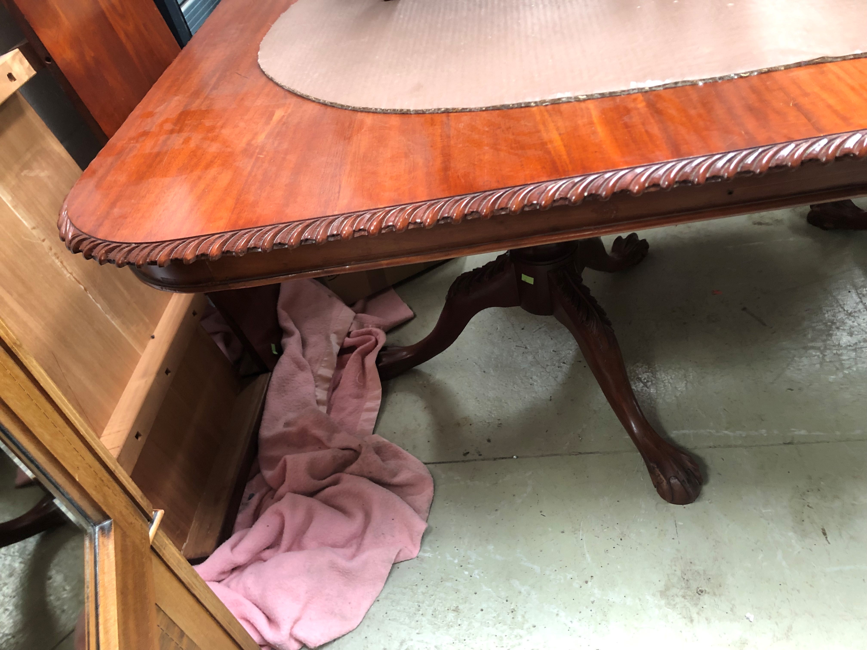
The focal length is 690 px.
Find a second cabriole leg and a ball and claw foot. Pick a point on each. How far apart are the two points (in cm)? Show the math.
Second cabriole leg: at (620, 390), depth ≈ 114.3 cm
Ball and claw foot: at (672, 472), depth ≈ 108.6 cm
Gap across the image ≈ 14.0 cm
Depth gap = 114.3 − 108.6 = 5.7 cm
Total distance = √(gap across the image² + depth gap²) = √(14.0² + 5.7²) = 15.1 cm
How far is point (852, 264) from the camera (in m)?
1.413
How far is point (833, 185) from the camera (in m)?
0.735
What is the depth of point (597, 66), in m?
0.819
